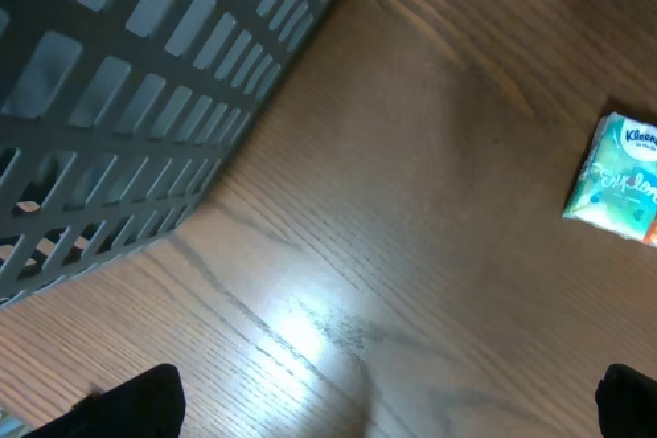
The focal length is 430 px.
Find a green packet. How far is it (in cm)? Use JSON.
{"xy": [619, 193], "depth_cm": 28.4}
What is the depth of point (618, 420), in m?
0.09
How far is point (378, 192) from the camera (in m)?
0.32
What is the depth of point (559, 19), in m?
0.30
